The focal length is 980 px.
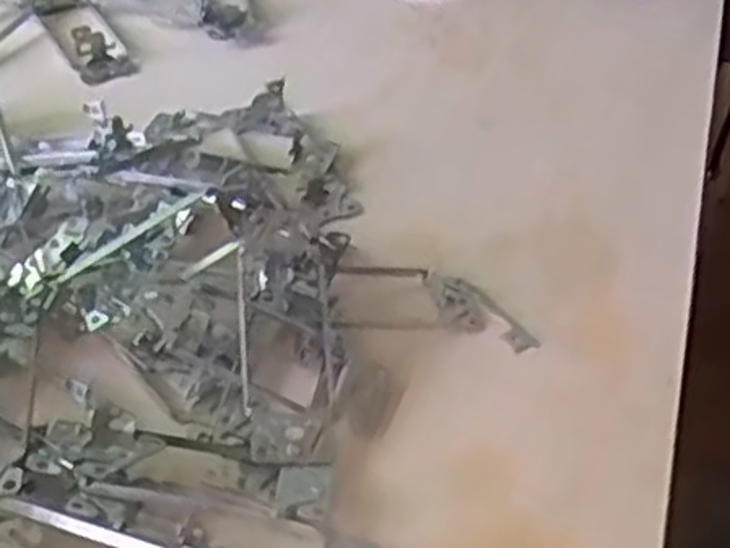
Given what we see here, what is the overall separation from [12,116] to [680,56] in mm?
395

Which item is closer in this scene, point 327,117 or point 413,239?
point 413,239

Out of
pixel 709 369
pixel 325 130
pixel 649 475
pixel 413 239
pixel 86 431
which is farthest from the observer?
pixel 709 369

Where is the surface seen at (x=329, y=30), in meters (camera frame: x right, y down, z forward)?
(-0.021, -0.143, 0.575)

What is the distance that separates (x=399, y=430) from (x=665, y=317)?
0.450 ft

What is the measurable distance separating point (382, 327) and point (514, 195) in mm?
122

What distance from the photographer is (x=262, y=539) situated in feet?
1.149

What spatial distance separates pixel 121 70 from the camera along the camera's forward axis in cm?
55.7

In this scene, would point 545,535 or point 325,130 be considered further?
point 325,130

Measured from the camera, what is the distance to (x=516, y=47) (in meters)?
0.599

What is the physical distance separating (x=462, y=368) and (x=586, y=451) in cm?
6.0

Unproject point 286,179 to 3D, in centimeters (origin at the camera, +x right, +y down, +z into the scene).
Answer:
(-3.9, -4.7, 48.8)

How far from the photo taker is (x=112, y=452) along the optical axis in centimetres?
35.1

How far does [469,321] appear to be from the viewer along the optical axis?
43.4cm

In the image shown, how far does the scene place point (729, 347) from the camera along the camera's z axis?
1.105 meters

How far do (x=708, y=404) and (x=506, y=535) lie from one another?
88.3 centimetres

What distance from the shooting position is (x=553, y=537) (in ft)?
1.189

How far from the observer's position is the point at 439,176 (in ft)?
1.660

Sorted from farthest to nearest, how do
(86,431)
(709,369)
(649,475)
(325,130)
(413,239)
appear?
(709,369), (325,130), (413,239), (649,475), (86,431)

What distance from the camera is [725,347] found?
1108 mm

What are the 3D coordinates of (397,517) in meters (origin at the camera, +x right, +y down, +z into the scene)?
(0.012, 0.091, 0.363)

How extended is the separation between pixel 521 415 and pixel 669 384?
0.069 meters

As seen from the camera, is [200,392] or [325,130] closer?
[200,392]
